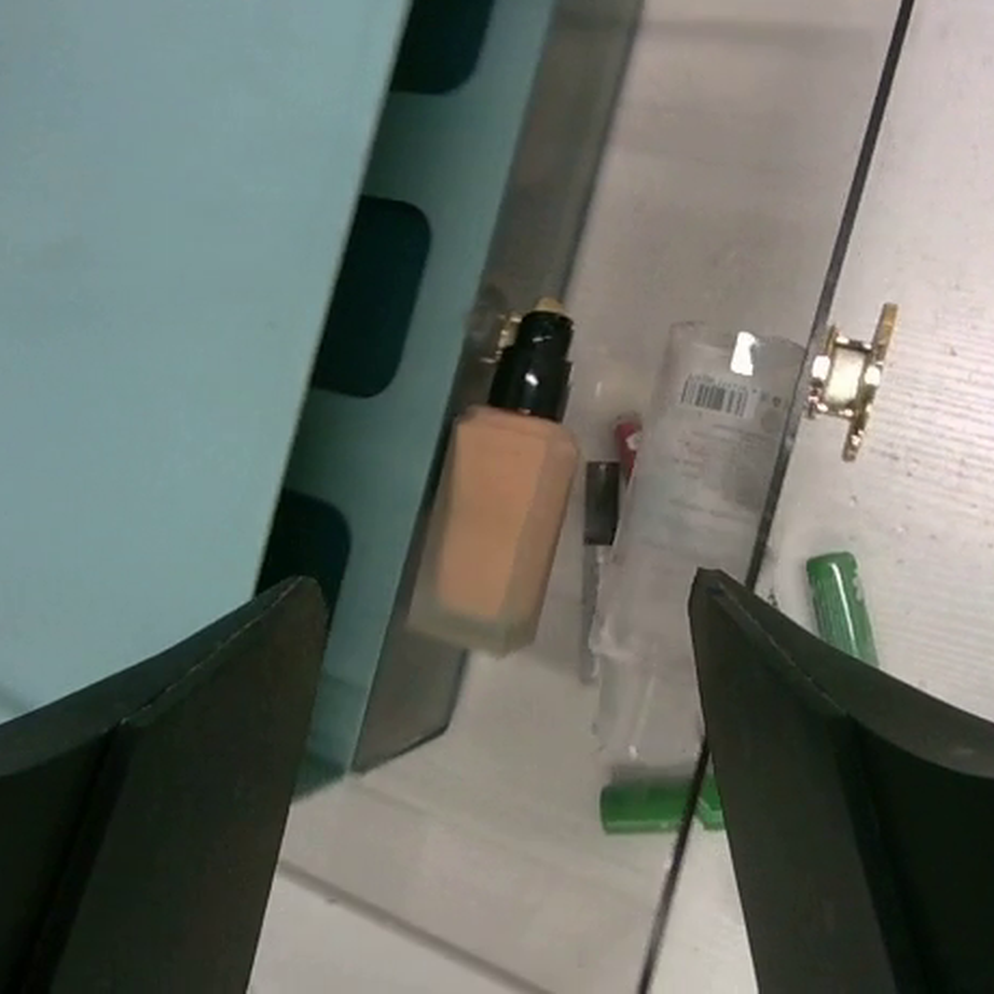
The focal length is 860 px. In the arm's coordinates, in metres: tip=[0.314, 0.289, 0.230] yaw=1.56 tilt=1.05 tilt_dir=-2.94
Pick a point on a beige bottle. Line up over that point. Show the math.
Beige bottle: pixel (492, 537)
Going straight down, the gripper lands at: (703, 594)
Gap right in the image ≈ -0.042 m
Gap up in the image ≈ 0.018 m
Image right, in the arm's axes = (cos(yaw), sin(yaw)) = (cos(1.56), sin(1.56)) = (0.011, 1.000)
Image up, in the arm's axes = (-sin(yaw), cos(yaw)) = (-1.000, 0.011)
Move = gap right × image right + gap up × image up = -0.042 × (0.011, 1.000) + 0.018 × (-1.000, 0.011) = (-0.018, -0.042) m
New position = tip + move = (0.314, 0.289) + (-0.018, -0.042) = (0.296, 0.247) m
Length of the move = √((-0.018)² + (-0.042)²) = 0.046 m
Lined up before moving (within 0.02 m)? 0.046 ≥ 0.02, so no
